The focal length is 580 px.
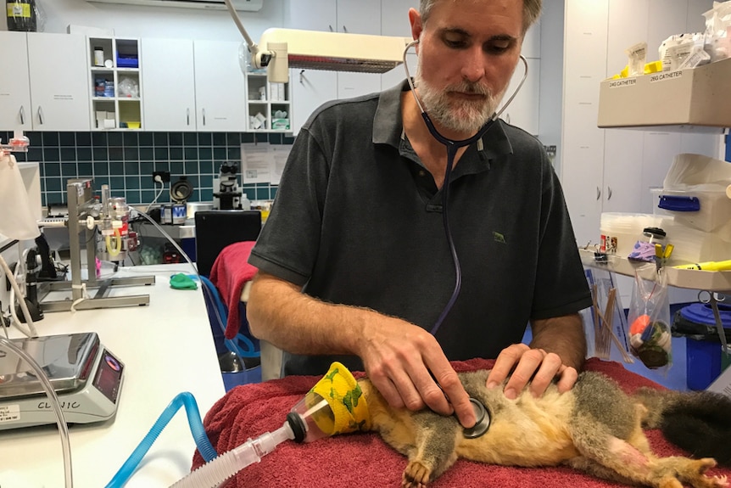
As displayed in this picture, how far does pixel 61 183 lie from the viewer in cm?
444

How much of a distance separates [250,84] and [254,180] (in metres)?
0.79

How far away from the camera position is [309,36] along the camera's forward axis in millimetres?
2463

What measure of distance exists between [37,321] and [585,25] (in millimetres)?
4280

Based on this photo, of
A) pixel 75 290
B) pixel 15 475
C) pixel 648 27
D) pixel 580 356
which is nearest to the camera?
pixel 15 475

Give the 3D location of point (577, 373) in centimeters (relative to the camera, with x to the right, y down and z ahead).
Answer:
(36, 22, 99)

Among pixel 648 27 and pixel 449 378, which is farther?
pixel 648 27

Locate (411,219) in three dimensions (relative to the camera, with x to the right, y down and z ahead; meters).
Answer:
(0.09, -0.05, 1.18)

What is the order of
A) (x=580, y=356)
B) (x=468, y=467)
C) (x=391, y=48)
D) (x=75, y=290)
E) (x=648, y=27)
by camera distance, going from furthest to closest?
(x=648, y=27), (x=391, y=48), (x=75, y=290), (x=580, y=356), (x=468, y=467)

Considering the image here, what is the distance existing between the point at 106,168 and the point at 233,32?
148cm

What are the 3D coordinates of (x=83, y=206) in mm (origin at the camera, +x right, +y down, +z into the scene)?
(-1012, -134, 2080)

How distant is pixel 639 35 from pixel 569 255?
4.19 m

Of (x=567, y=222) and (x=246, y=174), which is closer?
(x=567, y=222)

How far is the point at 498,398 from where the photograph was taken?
0.86 meters

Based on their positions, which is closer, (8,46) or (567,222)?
(567,222)

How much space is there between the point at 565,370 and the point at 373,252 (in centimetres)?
43

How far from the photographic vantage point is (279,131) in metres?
4.45

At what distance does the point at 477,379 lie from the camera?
0.89 metres

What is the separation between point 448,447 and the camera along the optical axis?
29.5 inches

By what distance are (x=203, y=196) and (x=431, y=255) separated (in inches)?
153

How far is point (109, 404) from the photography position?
113 cm

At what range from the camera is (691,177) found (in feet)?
5.09

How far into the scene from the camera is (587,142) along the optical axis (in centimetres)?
461
